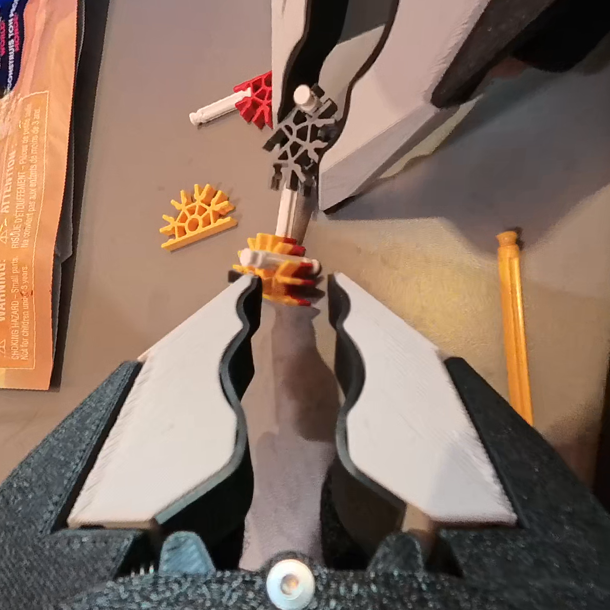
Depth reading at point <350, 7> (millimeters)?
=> 139
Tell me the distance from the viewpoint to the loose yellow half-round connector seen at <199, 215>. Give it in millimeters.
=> 185
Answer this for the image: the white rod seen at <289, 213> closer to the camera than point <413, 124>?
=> Nope.
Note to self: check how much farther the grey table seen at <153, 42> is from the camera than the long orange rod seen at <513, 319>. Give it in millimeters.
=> 96
